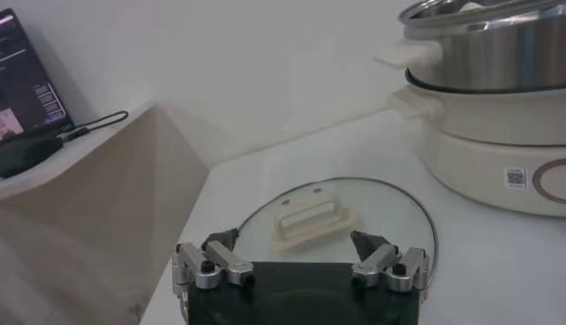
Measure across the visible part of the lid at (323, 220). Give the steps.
Physical size ≈ 26.6 cm
Edges: (251, 215), (434, 228)
Apparent size = √((434 - 251)² + (228 - 215)²) = 183 px
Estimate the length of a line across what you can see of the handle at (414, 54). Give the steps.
Physical size ≈ 6.9 cm
Edges: (378, 54), (441, 54)
Apparent size = 441 - 378 = 63 px
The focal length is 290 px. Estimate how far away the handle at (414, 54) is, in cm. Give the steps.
Distance from the camera = focal length × physical size / apparent size = 290 × 6.9 / 63 = 31.8 cm
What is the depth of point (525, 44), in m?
0.228
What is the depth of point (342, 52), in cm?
60.7
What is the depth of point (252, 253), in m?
0.403
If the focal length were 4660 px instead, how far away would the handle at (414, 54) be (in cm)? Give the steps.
Distance from the camera = focal length × physical size / apparent size = 4660 × 6.9 / 63 = 510.4 cm
